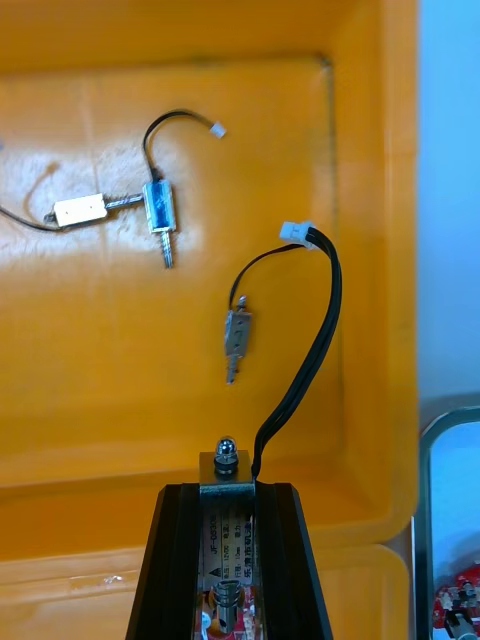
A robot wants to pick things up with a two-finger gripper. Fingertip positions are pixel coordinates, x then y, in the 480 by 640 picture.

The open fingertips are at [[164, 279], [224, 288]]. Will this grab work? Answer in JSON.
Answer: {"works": false, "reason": "misses"}

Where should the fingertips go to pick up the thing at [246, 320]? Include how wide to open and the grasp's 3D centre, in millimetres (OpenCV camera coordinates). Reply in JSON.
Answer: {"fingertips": [[207, 339], [263, 342]], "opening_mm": 37, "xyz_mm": [3, 20, 262]}

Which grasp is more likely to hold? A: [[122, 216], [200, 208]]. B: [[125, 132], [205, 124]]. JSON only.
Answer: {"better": "A", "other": "misses"}

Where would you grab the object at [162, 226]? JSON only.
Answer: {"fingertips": [[132, 221], [192, 215]]}

